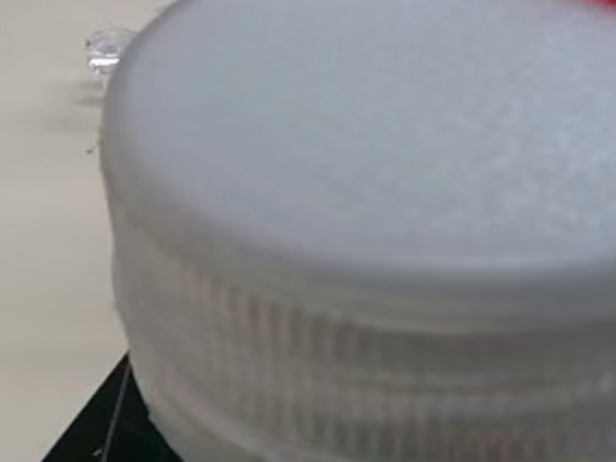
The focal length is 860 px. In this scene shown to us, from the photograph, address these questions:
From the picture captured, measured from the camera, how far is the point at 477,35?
58 mm

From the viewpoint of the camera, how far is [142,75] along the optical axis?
58mm

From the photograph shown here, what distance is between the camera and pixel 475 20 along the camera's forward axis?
59 mm

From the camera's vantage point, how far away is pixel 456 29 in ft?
0.193

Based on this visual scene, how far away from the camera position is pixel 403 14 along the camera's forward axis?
0.197 feet
